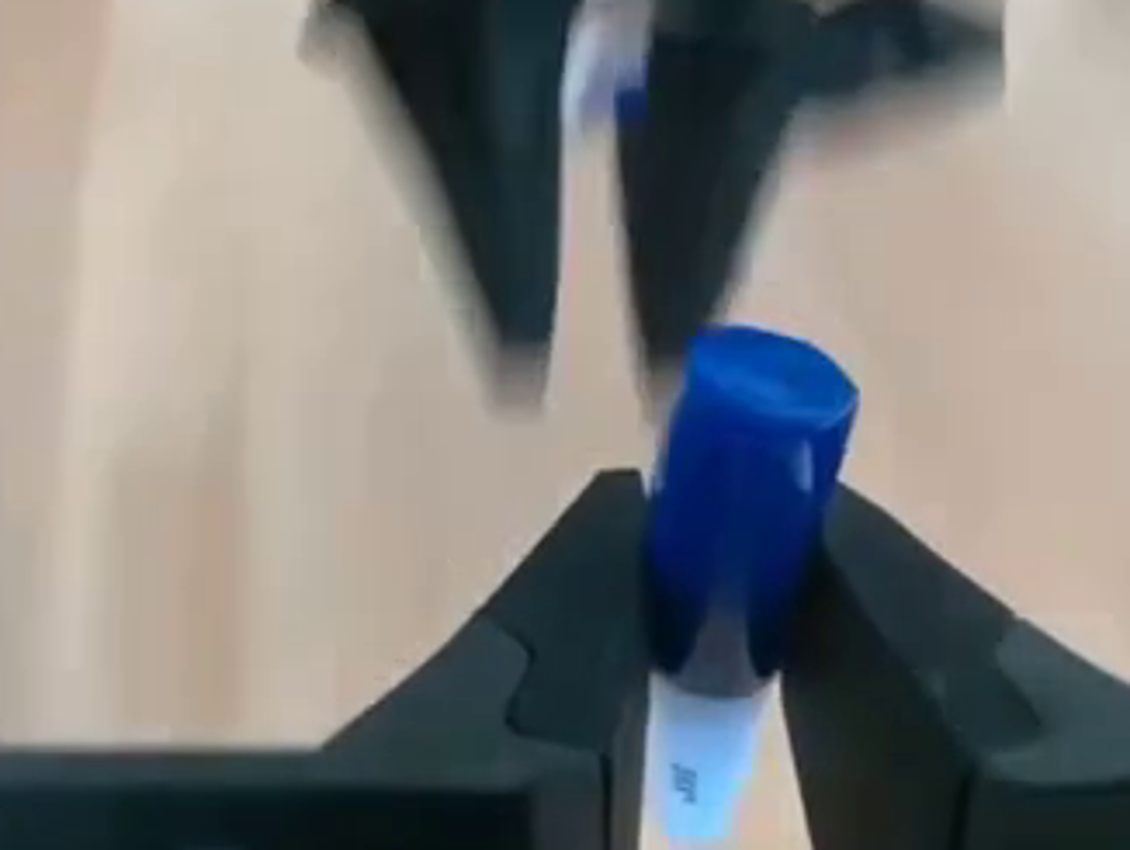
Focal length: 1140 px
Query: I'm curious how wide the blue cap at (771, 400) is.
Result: 13 mm
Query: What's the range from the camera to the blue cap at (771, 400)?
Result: 81 mm
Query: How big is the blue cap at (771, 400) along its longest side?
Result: 30 mm
